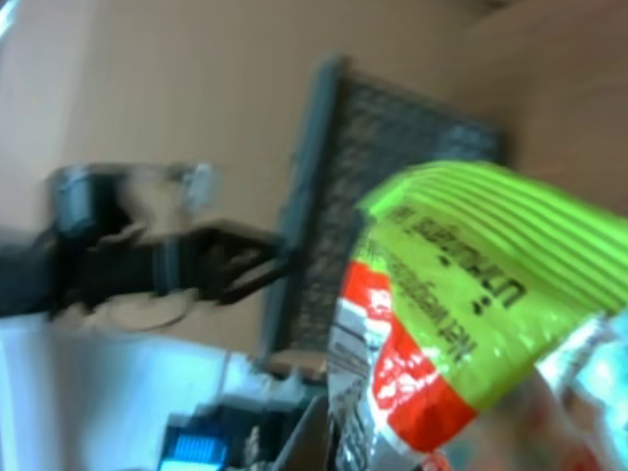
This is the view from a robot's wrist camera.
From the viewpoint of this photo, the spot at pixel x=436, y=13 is 0.93 meters away.
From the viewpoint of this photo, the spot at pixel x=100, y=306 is 0.49 meters away.
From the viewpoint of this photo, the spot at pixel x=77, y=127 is 0.91 meters away.
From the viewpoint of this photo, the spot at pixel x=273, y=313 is 0.65 meters away.
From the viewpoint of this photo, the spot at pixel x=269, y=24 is 0.92 meters away.
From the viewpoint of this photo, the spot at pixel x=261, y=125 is 0.95 meters away.
